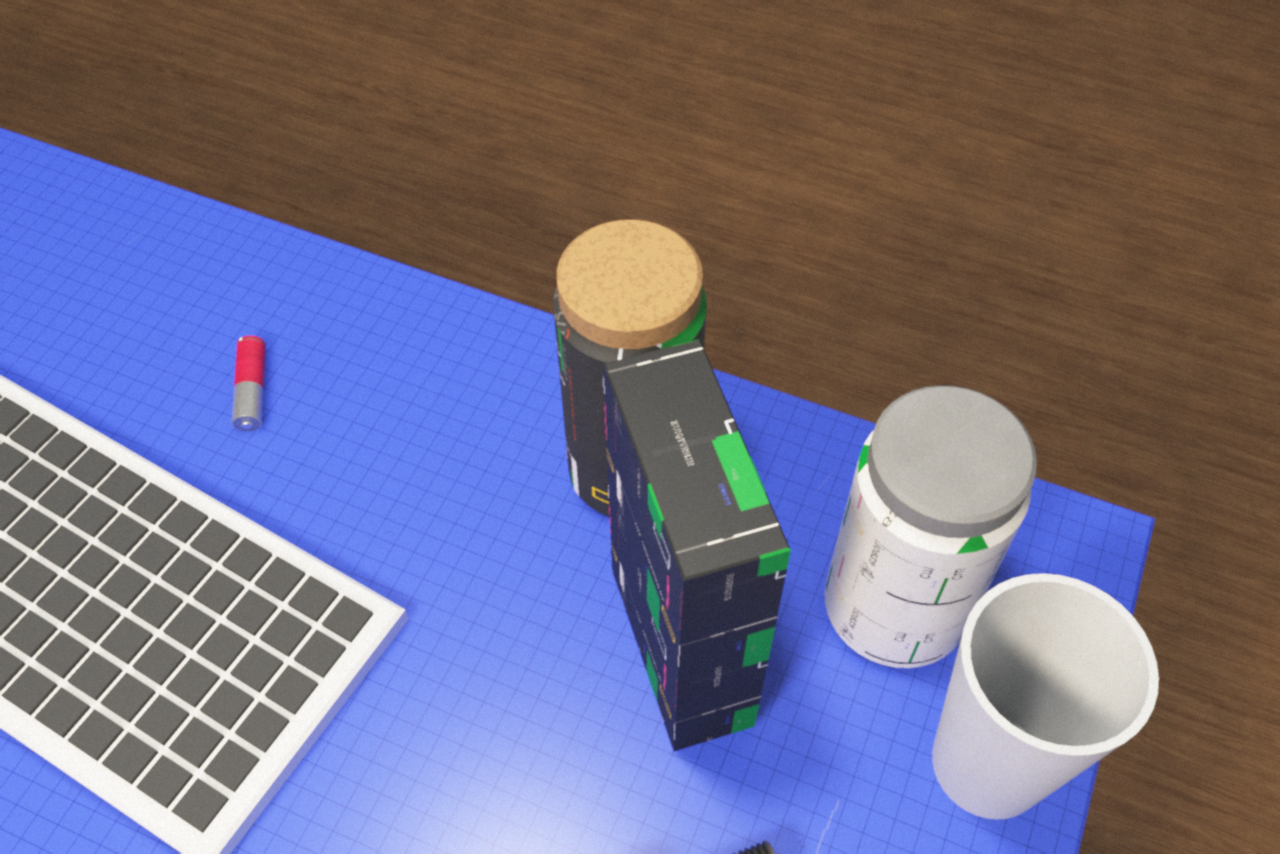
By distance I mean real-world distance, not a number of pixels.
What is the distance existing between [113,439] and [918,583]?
1.298 ft

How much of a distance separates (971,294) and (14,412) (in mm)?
1182

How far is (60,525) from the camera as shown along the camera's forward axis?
0.576 meters

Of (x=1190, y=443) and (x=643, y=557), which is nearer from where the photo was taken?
(x=643, y=557)

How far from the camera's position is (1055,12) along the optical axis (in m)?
1.836

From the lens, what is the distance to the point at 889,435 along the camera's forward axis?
1.526ft

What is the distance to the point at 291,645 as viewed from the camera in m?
0.543

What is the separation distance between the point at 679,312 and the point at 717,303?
1.067m

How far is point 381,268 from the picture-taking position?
683 mm

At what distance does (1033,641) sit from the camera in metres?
0.490

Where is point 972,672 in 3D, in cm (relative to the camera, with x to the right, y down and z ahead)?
(11.6, 8.5, 43.9)

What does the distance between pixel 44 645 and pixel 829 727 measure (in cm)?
34.1

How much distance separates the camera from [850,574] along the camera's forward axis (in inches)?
20.28

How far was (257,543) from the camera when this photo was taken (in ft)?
1.882

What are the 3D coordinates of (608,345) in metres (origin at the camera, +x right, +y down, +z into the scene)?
(-0.012, -0.031, 0.483)

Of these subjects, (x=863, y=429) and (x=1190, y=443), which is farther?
(x=1190, y=443)
